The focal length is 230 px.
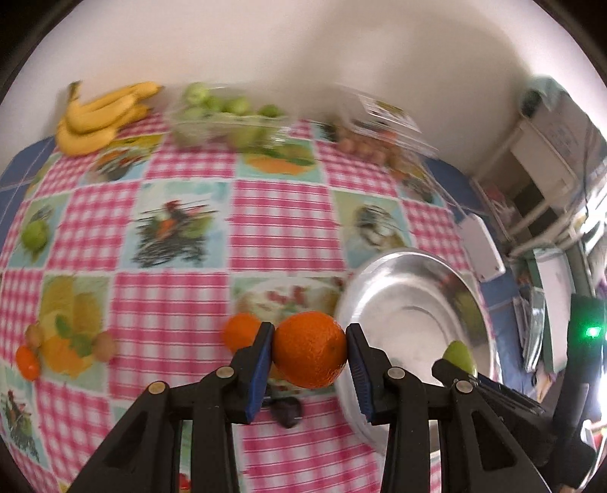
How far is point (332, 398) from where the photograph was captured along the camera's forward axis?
18.7cm

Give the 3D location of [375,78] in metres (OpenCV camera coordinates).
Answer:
(0.128, -0.354, 0.318)

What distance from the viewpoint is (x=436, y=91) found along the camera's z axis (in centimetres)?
33.0

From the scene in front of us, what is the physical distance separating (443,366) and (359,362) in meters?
0.132

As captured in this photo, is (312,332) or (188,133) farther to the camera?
(188,133)

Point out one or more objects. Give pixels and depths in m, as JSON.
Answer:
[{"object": "checked tablecloth", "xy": [280, 224], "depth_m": 0.254}, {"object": "steel bowl", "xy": [402, 303], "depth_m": 0.252}]

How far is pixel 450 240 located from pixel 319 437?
0.347 m

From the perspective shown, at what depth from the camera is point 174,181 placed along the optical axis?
23.9 centimetres

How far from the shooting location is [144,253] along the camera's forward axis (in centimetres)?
19.5

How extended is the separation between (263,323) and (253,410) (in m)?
0.049

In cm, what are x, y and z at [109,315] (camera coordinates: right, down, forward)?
(-18.7, 4.6, 15.7)

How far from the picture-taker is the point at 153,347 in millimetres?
162

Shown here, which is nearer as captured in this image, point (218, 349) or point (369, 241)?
point (218, 349)

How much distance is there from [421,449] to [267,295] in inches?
7.34

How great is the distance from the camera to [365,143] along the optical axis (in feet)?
1.190

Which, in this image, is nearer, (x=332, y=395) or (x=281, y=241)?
(x=332, y=395)

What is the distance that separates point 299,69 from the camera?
299mm

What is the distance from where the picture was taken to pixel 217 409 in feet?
0.195
